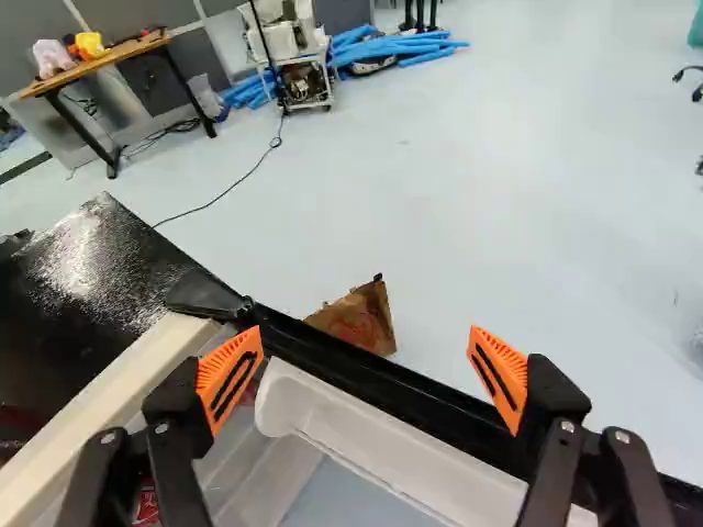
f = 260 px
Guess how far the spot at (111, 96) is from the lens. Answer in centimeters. Estimated at 223.9 cm.
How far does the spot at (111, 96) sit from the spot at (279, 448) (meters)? 3.248 m
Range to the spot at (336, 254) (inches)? I'd say 54.4 in.
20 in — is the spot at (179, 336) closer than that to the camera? Yes
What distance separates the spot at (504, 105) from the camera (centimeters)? About 200.1 cm.
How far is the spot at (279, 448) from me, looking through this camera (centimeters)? The depth is 69.6 cm.
